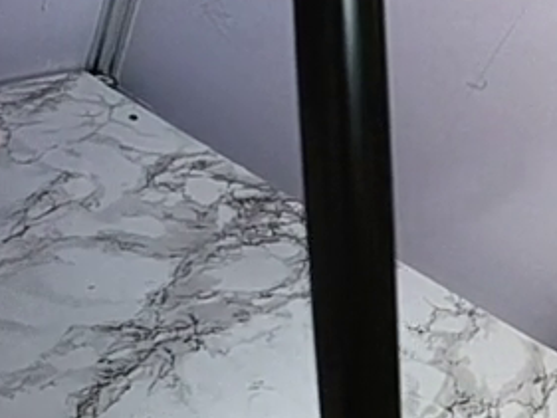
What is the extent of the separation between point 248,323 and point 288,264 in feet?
0.320

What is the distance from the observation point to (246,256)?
1.858ft

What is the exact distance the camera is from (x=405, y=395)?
0.472 metres

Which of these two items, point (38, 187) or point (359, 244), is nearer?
point (359, 244)

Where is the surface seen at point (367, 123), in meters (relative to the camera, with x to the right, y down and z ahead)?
(0.008, -0.008, 0.061)

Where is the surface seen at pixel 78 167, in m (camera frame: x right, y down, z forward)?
(-0.186, -0.038, 0.601)

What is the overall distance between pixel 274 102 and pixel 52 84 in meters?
0.257

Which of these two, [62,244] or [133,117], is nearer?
[62,244]

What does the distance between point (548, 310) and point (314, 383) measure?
1.056 feet

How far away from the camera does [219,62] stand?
77.0cm

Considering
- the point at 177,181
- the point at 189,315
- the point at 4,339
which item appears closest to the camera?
the point at 4,339

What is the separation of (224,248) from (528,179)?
30.3cm

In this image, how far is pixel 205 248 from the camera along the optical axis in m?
0.557

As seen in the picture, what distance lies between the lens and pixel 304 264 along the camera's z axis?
58.5 centimetres

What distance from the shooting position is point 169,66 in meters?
0.809

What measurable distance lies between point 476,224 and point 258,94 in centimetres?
28.4

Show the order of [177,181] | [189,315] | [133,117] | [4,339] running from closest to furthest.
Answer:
1. [4,339]
2. [189,315]
3. [177,181]
4. [133,117]

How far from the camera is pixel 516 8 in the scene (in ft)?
1.920

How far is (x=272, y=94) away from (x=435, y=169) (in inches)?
7.98

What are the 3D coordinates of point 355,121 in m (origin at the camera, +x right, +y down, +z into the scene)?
(0.007, -0.008, 0.061)

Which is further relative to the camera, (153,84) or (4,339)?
(153,84)

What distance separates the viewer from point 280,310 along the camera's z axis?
20.34 inches

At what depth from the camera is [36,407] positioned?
14.35 inches
